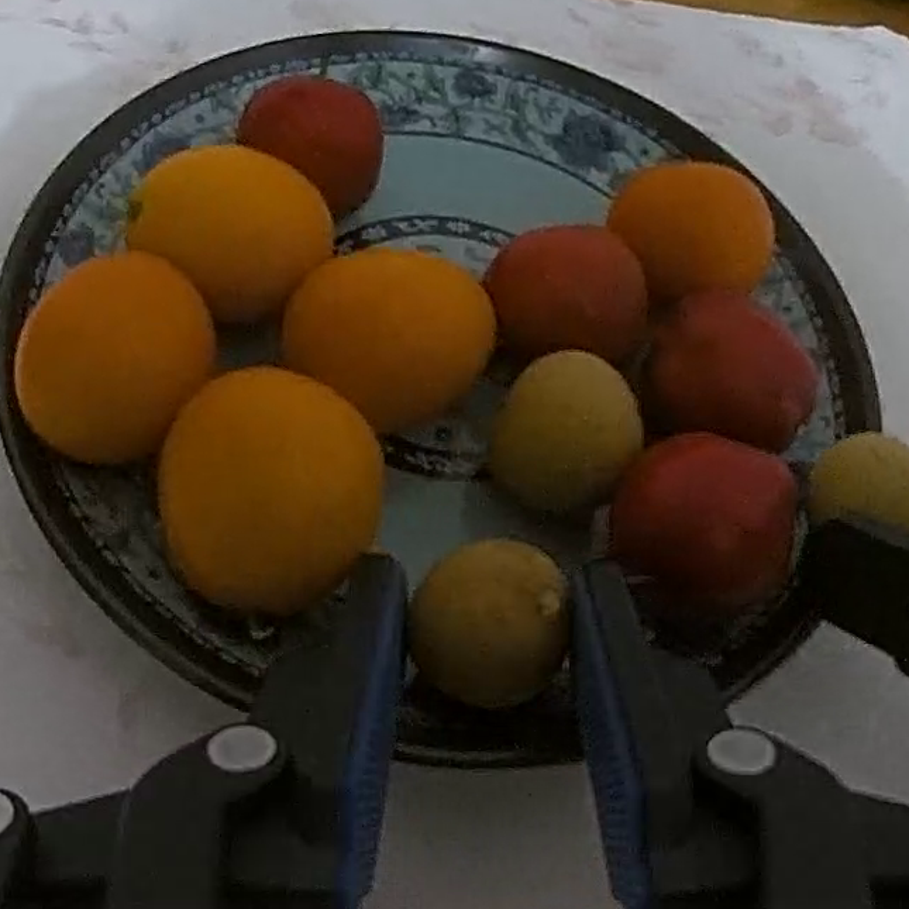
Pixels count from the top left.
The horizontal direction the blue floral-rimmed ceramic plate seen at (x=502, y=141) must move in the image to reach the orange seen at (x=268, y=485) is left.
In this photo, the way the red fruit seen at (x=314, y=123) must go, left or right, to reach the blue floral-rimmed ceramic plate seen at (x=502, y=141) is right.
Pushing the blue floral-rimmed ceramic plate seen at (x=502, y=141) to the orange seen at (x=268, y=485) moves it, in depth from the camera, closer
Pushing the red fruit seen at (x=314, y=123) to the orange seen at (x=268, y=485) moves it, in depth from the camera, closer
